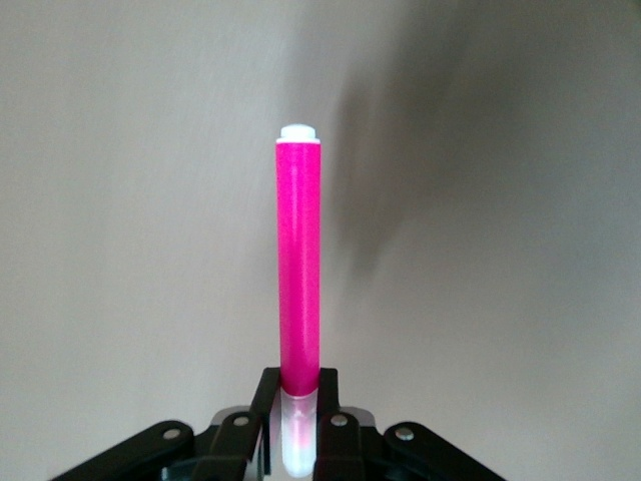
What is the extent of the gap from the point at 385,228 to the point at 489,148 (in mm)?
71

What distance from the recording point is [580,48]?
18.9 cm

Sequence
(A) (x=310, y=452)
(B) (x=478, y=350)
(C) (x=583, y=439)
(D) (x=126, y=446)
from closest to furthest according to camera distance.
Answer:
1. (D) (x=126, y=446)
2. (A) (x=310, y=452)
3. (B) (x=478, y=350)
4. (C) (x=583, y=439)

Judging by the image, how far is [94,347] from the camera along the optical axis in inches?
10.60

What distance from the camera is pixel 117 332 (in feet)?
0.864

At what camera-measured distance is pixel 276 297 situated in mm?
249

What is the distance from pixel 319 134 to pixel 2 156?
0.179 m

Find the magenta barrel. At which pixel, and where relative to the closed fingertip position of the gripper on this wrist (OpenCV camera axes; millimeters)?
(299, 261), offset (2, -57, -34)

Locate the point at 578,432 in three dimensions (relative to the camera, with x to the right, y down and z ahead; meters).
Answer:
(0.189, 0.139, 0.286)

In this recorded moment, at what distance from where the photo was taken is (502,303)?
244 mm

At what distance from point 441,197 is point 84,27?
0.666ft

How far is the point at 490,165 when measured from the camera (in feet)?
0.694

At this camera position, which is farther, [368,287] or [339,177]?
[368,287]

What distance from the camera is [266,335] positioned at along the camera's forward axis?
10.27 inches

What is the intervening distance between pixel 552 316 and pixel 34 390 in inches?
14.56

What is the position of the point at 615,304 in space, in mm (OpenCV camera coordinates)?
(183, 37, 241)

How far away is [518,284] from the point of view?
239mm

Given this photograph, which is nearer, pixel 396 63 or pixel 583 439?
pixel 396 63
